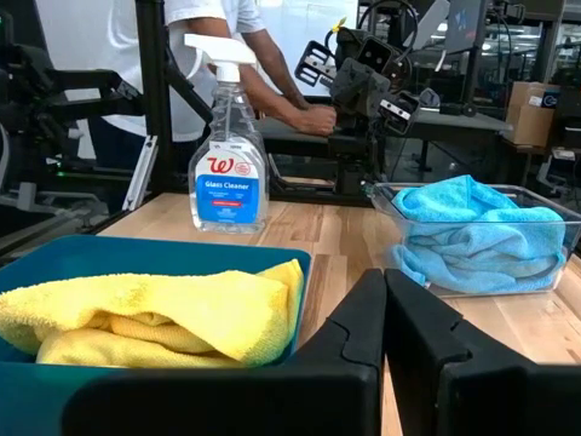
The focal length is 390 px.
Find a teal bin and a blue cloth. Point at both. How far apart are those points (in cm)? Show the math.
Teal bin: at (16, 393), depth ≈ 23.6 cm
Blue cloth: at (483, 244), depth ≈ 44.8 cm
Difference across the image ≈ 36.4 cm
Depth difference = 44.8 - 23.6 = 21.2 cm
Straight-line distance = √(difference across the image² + depth difference²) = √(36.4² + 21.2²) = 42.1 cm
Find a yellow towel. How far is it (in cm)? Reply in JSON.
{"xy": [122, 320], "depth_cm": 26.6}
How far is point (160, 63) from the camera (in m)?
0.689
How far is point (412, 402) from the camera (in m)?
0.076
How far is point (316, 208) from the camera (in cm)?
74.8
